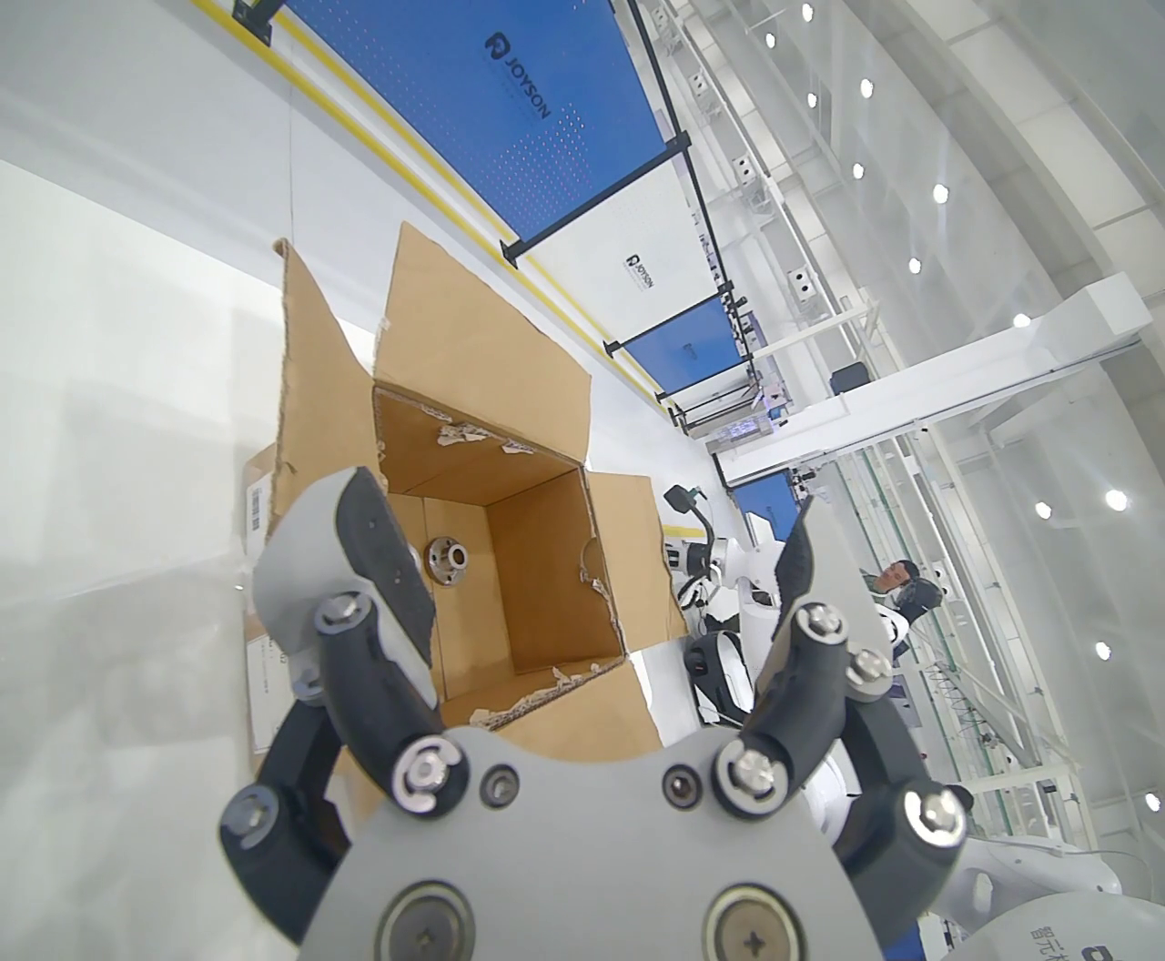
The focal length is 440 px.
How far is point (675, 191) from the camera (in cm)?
233.4
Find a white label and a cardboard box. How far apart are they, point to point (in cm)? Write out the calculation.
White label: at (252, 501), depth: about 34.2 cm
Cardboard box: at (471, 411), depth: about 37.0 cm
Offset across the image: about 18.9 cm
Depth offset = 37.0 - 34.2 = 2.8 cm
Straight-line distance = sqrt(offset across the image^2 + depth offset^2) = sqrt(18.9^2 + 2.8^2) = 19.1 cm
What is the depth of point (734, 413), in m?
5.659
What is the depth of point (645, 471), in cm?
361.6
